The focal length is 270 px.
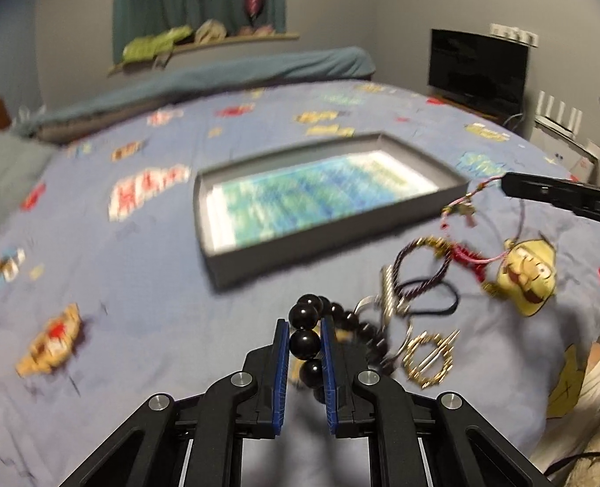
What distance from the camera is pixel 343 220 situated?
0.745 ft

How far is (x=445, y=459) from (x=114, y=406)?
196 millimetres

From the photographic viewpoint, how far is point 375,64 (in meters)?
2.01

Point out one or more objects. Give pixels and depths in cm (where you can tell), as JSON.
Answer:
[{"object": "black monitor", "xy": [478, 71], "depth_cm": 108.2}, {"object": "black bead bracelet", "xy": [305, 344]}, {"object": "silver ring", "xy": [366, 309]}, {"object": "dark braided bracelet", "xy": [421, 269]}, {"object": "grey tray", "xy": [323, 246], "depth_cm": 23.7}, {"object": "gold round clip", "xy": [429, 359], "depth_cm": 16.8}]

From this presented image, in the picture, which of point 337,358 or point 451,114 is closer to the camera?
point 337,358

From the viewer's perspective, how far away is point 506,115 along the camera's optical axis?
1048mm

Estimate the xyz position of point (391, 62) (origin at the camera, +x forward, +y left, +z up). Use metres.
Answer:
(1.809, -0.745, 1.531)

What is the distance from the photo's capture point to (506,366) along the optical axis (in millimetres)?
152

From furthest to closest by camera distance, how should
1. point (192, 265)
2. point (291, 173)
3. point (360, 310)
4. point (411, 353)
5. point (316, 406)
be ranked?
point (291, 173) > point (192, 265) > point (360, 310) > point (411, 353) > point (316, 406)

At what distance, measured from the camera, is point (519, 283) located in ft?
0.65

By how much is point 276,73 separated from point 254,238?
3.593 ft

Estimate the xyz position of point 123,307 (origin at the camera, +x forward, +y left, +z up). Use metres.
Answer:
(0.213, 0.168, -0.057)

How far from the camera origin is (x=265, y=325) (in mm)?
193

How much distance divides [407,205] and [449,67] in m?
1.70

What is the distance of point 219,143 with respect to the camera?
20.31 inches

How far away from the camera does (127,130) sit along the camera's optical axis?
2.414ft

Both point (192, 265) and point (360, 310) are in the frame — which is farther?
point (192, 265)

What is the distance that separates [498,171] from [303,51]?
231.3cm
